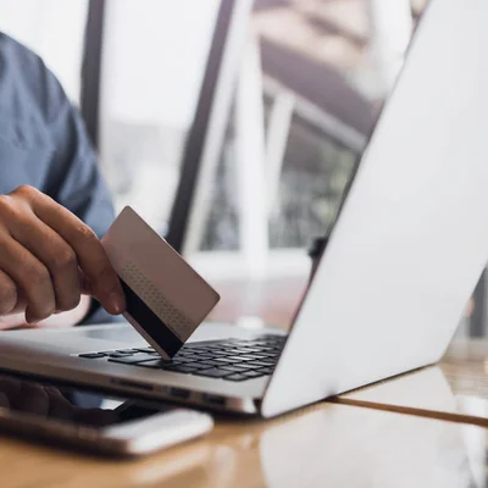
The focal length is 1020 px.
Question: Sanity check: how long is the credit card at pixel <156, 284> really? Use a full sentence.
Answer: In real life, the credit card at pixel <156, 284> is about 8.3 centimetres long.

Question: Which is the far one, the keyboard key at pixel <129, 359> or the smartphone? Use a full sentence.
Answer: In this photo, of the keyboard key at pixel <129, 359> and the smartphone, the more distant one is the keyboard key.

